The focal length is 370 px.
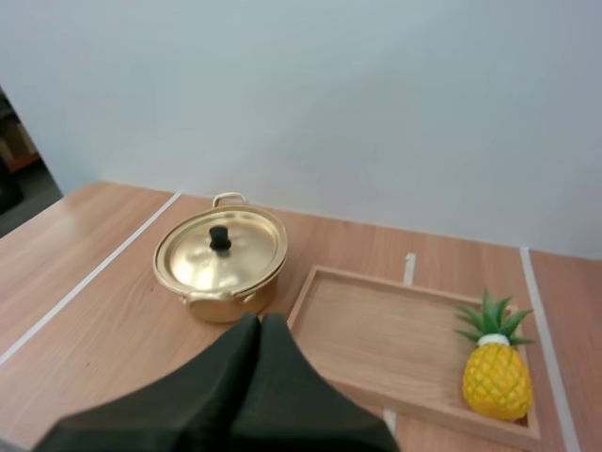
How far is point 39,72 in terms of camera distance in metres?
0.640

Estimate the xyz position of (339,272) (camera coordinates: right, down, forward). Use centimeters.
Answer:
(4.8, 5.8, 49.6)

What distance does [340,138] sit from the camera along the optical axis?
54.3 cm

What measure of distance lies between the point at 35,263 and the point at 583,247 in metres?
0.830

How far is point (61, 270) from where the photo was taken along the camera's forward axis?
54.9cm

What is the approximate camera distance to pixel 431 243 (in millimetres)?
575

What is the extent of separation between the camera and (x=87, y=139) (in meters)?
0.709

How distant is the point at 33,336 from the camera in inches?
17.84

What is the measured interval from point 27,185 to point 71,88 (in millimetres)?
1932

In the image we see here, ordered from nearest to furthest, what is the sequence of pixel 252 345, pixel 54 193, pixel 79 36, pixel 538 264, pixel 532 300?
1. pixel 252 345
2. pixel 532 300
3. pixel 538 264
4. pixel 79 36
5. pixel 54 193

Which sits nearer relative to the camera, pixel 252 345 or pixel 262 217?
pixel 252 345

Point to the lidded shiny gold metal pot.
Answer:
(221, 255)

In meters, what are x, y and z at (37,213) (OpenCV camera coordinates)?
(-1.404, -0.086, 1.902)

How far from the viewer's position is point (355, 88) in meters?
0.490

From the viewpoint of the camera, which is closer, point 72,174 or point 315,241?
point 315,241

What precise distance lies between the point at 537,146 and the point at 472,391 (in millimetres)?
323

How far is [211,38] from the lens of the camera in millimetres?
509

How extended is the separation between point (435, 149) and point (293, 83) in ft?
0.717
